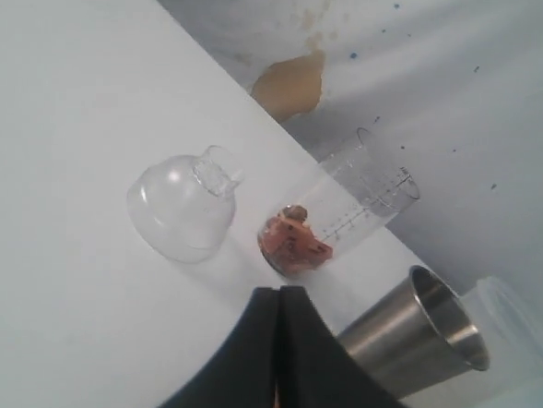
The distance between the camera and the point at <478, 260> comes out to 899 millimetres.
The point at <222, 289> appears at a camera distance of 392 millimetres.
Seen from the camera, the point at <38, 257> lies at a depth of 291 millimetres.
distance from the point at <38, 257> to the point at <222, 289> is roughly 151 millimetres
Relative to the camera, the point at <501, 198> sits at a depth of 837 millimetres.
